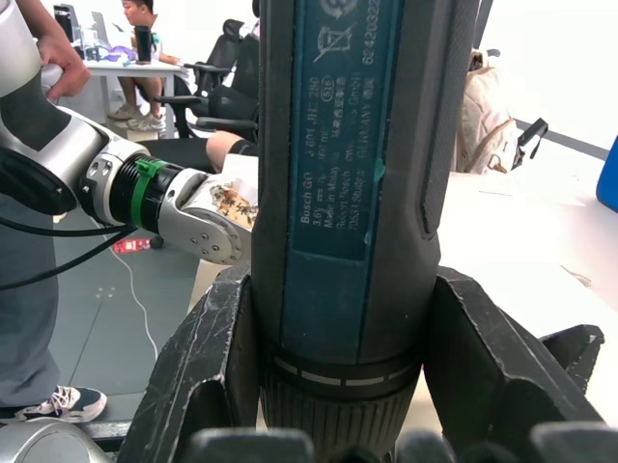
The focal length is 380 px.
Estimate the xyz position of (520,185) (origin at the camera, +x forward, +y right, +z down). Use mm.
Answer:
(736, 405, -85)

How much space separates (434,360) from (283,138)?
0.05 m

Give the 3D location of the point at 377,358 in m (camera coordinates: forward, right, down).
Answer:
(0.072, 0.012, 0.024)

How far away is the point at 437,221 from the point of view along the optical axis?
6.6 cm

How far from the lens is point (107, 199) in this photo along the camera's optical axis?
0.889 feet

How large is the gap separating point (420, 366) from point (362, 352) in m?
0.02

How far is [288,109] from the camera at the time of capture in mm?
61

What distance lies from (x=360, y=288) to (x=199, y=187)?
9.11 inches

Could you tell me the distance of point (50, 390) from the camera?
855mm

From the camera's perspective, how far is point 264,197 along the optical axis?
0.220 feet

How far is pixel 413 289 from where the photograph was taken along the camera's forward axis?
0.224 feet

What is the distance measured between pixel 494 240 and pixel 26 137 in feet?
1.60

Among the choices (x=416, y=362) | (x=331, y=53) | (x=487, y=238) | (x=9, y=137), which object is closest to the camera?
(x=331, y=53)

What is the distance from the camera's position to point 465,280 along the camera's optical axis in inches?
2.97

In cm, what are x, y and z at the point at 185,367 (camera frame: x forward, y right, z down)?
(5.9, -2.0, 2.2)

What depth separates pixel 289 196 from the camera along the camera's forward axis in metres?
0.06

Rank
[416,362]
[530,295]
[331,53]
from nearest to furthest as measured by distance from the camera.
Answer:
[331,53]
[416,362]
[530,295]

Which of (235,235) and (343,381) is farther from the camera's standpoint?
(235,235)

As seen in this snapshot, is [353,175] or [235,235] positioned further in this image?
[235,235]

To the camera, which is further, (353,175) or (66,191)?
(66,191)

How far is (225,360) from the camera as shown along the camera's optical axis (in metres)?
0.06

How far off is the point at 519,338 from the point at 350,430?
0.04 m

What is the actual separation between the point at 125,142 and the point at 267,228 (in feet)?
0.88
